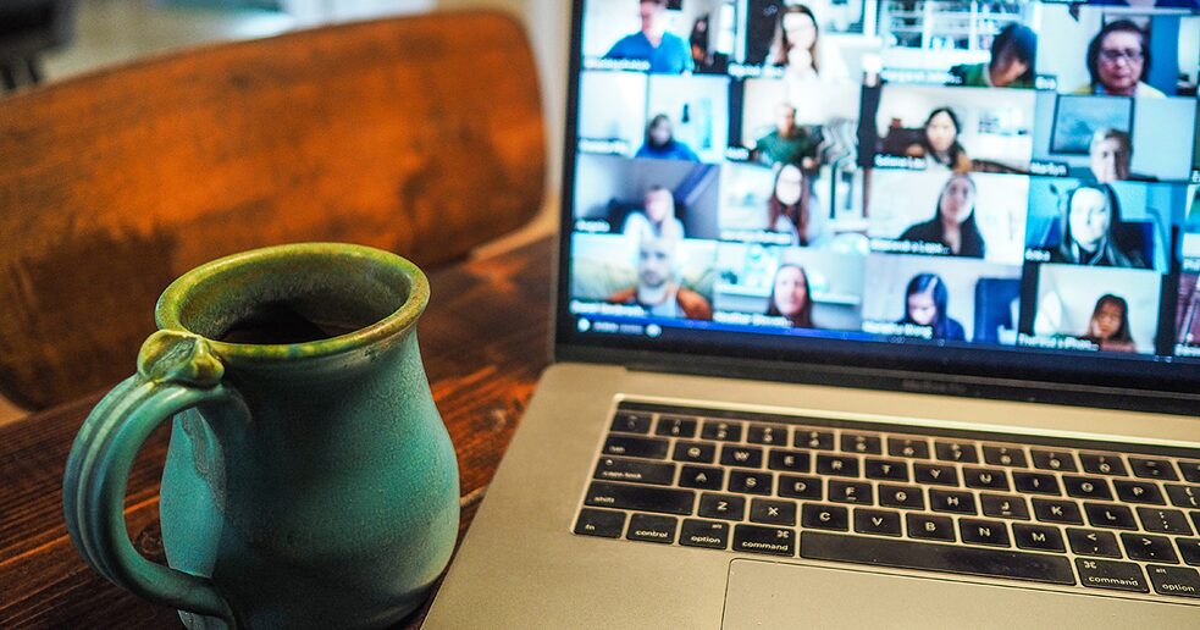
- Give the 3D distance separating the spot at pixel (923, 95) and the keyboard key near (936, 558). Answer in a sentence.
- The straight-line distance between the spot at pixel (923, 95) and the keyboard key near (936, 558) is 19.4 cm.
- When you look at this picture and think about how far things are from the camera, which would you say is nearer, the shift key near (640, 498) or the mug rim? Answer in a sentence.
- When the shift key near (640, 498) and the mug rim are compared by distance to the camera, the closer is the mug rim.
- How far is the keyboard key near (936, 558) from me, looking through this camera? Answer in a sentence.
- The distance from the camera to the keyboard key near (936, 558) is 53.4 cm.
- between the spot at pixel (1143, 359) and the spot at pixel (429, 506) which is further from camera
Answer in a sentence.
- As for the spot at pixel (1143, 359) and the spot at pixel (429, 506), the farther away is the spot at pixel (1143, 359).
